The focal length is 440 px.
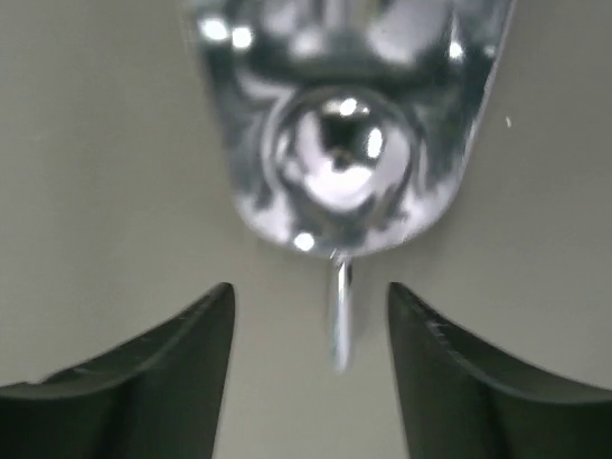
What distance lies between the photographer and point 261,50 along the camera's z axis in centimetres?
10.0

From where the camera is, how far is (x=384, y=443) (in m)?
0.226

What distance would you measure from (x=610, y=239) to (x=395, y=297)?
0.282 ft

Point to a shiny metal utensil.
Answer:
(339, 150)

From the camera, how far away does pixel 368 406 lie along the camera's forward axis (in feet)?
0.694

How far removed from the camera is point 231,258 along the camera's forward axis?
17.3 cm

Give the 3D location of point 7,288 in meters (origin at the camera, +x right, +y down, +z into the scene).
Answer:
(-0.128, 0.025, 0.191)

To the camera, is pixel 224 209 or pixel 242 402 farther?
pixel 242 402

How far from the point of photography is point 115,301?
0.190 m

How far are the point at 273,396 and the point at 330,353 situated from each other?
42 mm

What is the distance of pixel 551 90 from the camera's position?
130mm

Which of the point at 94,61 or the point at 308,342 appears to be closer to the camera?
the point at 94,61

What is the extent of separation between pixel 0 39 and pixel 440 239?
159mm

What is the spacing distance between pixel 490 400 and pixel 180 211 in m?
0.128

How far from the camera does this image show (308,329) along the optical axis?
0.189 meters

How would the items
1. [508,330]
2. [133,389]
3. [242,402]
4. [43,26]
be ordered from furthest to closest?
[242,402]
[508,330]
[43,26]
[133,389]

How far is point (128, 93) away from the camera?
0.469ft

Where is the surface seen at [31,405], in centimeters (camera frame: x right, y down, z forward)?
(-2.7, 1.8, 4.4)
